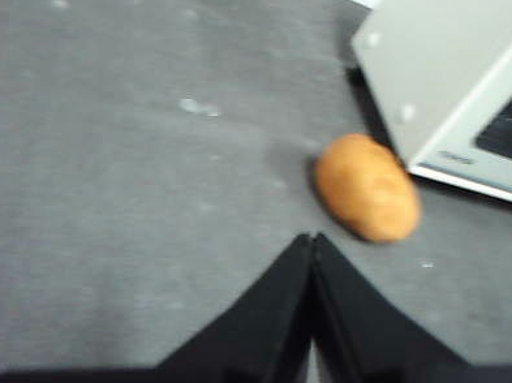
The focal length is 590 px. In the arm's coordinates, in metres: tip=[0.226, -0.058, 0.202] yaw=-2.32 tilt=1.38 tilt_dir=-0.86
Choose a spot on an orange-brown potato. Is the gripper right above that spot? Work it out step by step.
Orange-brown potato: pixel (366, 189)
Going straight down, the gripper lands: below the picture
Gap right in the picture ≈ 0.126 m
Gap up in the picture ≈ 0.257 m
Picture right, in the arm's axes = (cos(yaw), sin(yaw)) = (cos(-2.32), sin(-2.32)) = (-0.681, -0.732)
Picture up, in the arm's axes = (-sin(yaw), cos(yaw)) = (0.732, -0.681)
Move = gap right × picture right + gap up × picture up = 0.126 × (-0.681, -0.732) + 0.257 × (0.732, -0.681) = (0.102, -0.267) m
Target = tip + move = (0.226, -0.058) + (0.102, -0.267) = (0.328, -0.325) m
Length of the move = √(0.102² + (-0.267)²) = 0.286 m
Lined up (within 0.02 m)? 0.286 ≥ 0.02, so no
